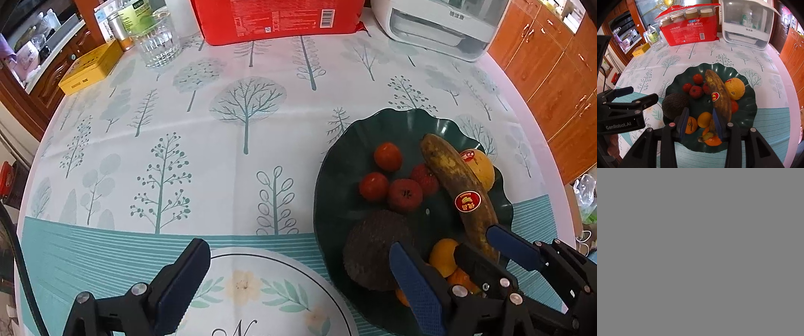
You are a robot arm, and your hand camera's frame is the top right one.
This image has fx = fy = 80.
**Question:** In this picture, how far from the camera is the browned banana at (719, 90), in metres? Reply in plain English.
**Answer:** The browned banana at (719, 90) has a depth from the camera of 0.147 m.

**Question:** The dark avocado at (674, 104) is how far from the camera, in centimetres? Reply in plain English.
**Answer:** The dark avocado at (674, 104) is at a depth of 15.0 cm.

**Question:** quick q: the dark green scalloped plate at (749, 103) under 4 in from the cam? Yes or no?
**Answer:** no

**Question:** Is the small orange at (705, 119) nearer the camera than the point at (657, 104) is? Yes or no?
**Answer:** yes

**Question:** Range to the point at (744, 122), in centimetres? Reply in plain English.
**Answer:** From the viewpoint of this photo, the point at (744, 122) is 14.5 cm away.

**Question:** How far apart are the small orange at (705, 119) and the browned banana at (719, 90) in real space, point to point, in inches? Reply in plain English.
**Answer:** The distance separating the small orange at (705, 119) and the browned banana at (719, 90) is roughly 2.6 in.

